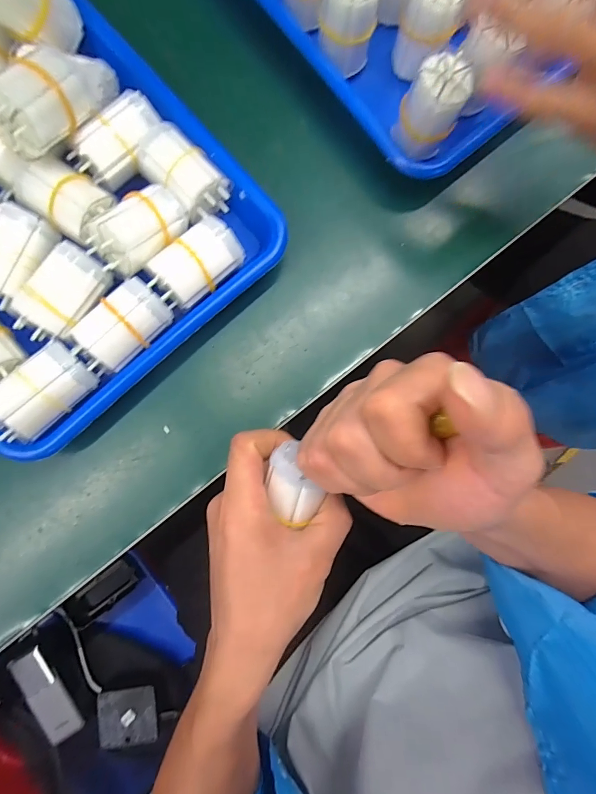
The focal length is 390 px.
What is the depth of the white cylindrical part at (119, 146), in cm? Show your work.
Edge pixels: (150, 102), (80, 172)
True span ≈ 6.8 cm
Apparent span = √((150 − 80)² + (172 − 102)²) = 99 px
Depth = focal length × true span / apparent span = 390 × 6.8 / 99 = 26.8 cm
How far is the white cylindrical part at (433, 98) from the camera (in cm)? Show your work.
Edge pixels: (461, 53), (405, 154)
True span ≈ 8.2 cm
Apparent span = √((461 − 405)² + (154 − 53)²) = 115 px
Depth = focal length × true span / apparent span = 390 × 8.2 / 115 = 27.8 cm
